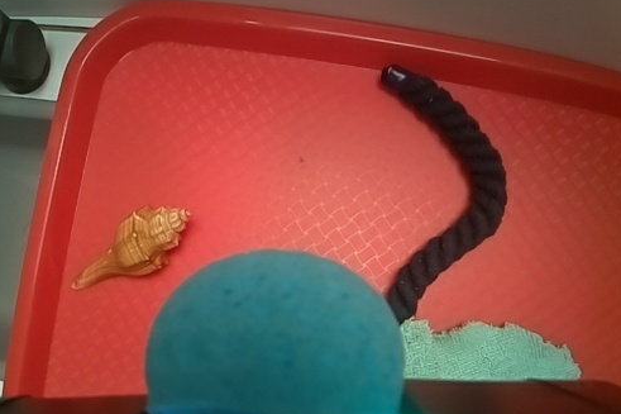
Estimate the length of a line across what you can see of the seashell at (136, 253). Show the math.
Real span ≈ 2.8 cm
Edges: (115, 236), (156, 270)
Span in the image = √((156 − 115)² + (270 − 236)²) = 53 px
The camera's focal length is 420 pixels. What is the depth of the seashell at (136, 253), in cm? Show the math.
Depth = focal length × real span / span in the image = 420 × 2.8 / 53 = 22.2 cm
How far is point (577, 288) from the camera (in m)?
0.226
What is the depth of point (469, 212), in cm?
22.4
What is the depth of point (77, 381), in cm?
24.9
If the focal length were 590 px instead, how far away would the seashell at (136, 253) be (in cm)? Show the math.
Depth = focal length × real span / span in the image = 590 × 2.8 / 53 = 31.2 cm
